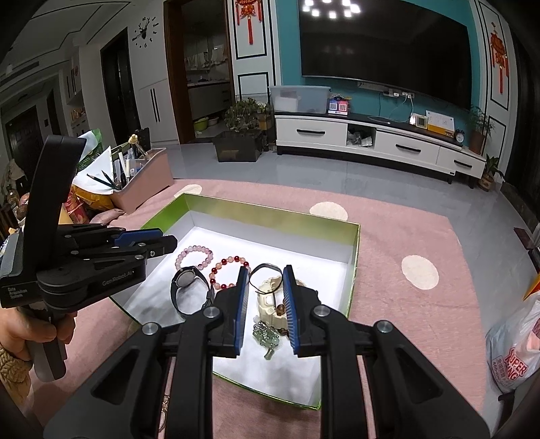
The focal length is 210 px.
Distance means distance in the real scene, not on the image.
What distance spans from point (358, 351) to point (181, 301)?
24.2 cm

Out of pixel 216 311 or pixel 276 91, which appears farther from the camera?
pixel 276 91

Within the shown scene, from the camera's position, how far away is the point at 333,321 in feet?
0.233

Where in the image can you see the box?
(353, 250)

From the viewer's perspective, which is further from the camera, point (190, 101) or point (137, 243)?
point (190, 101)

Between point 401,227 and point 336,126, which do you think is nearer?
point 401,227

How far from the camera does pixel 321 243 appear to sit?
0.273 m

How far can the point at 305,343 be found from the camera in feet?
0.211

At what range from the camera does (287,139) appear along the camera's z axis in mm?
1693

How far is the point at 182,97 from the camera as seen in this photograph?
7.274 ft

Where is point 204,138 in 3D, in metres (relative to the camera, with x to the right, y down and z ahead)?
(-0.857, -1.101, 2.590)

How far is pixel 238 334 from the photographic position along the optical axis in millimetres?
73

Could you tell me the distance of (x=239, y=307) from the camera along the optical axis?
0.278ft

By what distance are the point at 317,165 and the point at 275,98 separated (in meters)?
0.666

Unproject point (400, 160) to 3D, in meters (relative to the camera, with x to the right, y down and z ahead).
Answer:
(1.106, -0.485, 1.425)

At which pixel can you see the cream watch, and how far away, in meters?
(270, 301), 0.200 meters

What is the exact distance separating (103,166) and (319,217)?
56.9cm

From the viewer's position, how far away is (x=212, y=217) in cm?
33.2

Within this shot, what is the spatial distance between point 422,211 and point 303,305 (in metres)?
0.419
